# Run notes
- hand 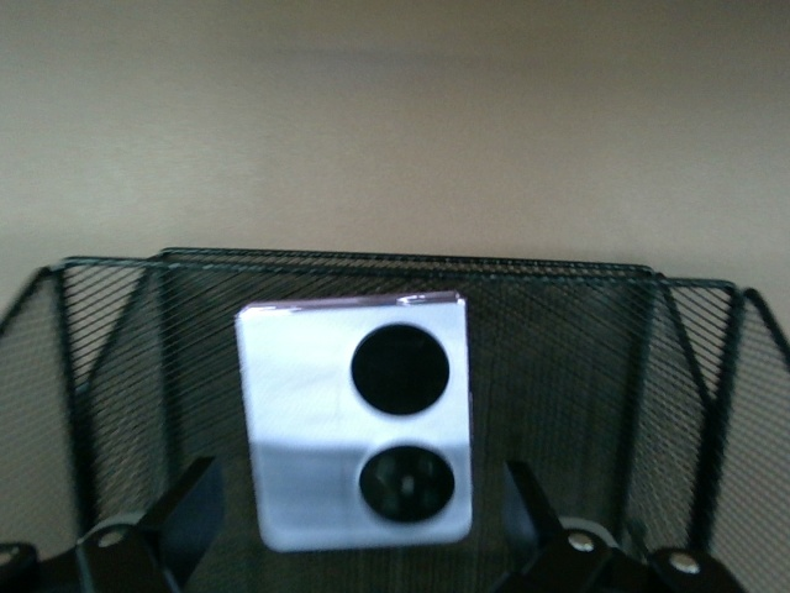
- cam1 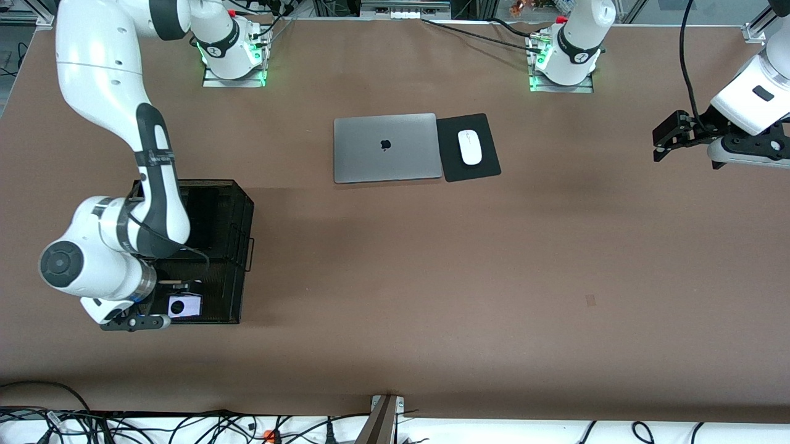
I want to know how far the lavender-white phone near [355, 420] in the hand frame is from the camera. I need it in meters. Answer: 0.157 meters
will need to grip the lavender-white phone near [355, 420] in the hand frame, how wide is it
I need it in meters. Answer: 0.073 meters
